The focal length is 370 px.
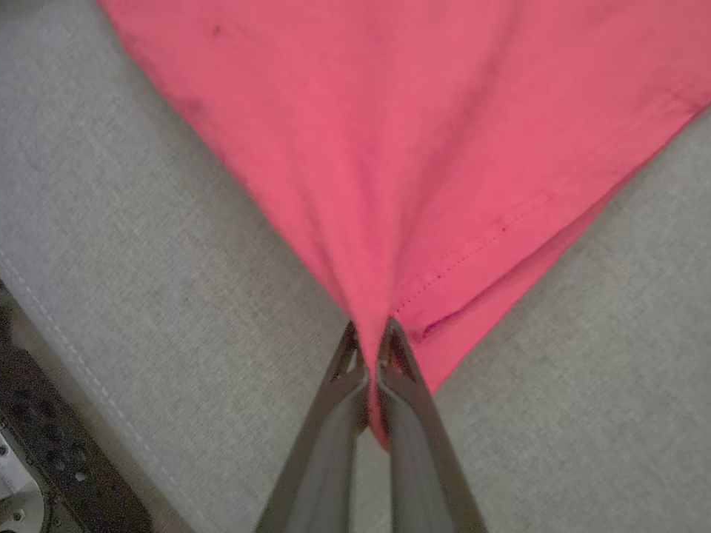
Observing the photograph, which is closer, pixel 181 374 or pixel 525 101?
pixel 181 374

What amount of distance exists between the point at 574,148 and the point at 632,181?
3.3 centimetres

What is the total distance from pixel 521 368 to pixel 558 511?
0.060 m

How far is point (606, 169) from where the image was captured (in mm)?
170

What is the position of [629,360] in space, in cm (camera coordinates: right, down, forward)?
(12.1, 4.1, 15.2)

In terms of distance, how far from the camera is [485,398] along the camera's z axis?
0.468ft

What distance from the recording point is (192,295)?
0.490 ft

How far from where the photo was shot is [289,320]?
0.145m

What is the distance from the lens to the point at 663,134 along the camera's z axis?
0.171 m

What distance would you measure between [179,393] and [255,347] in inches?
1.41

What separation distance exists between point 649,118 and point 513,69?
6.9cm

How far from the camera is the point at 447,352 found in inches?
5.80

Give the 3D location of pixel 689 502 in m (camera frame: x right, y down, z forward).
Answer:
(0.147, 0.103, 0.142)

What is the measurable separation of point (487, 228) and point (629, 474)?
4.79 inches

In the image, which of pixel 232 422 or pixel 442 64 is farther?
pixel 442 64

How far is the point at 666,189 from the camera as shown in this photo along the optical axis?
16.7 cm

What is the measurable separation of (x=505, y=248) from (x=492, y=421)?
73mm

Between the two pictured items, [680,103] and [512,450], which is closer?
[512,450]

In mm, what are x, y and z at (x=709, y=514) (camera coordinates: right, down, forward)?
(158, 110, 141)

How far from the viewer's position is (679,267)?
16.0 cm

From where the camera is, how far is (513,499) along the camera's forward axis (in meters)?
0.136
